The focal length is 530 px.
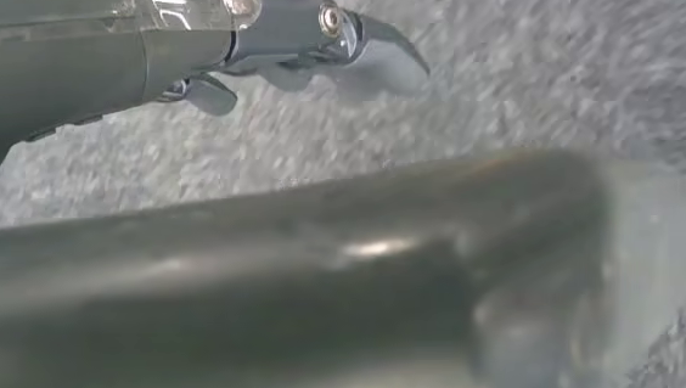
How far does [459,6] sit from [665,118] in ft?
0.627

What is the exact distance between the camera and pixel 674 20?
43.9 cm

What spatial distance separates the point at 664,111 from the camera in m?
0.439

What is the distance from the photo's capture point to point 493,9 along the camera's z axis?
46.0cm

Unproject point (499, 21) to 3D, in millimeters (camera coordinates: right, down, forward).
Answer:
(132, -148, 459)

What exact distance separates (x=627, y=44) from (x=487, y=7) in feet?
0.382

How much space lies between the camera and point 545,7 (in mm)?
454

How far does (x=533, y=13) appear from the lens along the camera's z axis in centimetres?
45.6

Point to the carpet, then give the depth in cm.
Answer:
[644,40], 44.3 cm

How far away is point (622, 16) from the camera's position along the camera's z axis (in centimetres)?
44.5

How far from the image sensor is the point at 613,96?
0.445 m

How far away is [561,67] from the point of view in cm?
45.2

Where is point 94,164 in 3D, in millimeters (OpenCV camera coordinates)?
(-254, -30, 517)
